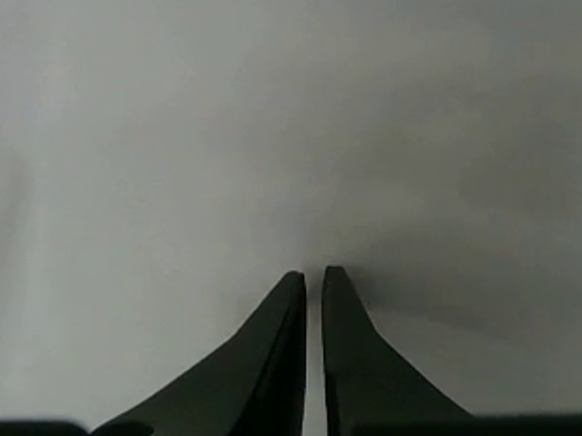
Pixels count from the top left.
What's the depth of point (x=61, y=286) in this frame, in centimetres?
20.1 centimetres.
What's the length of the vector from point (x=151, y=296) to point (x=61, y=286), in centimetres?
3.2 centimetres.
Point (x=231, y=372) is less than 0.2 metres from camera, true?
Yes.
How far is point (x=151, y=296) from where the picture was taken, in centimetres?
18.3 centimetres.
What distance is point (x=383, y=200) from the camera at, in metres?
0.141 metres.
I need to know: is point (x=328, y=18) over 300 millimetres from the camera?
No.
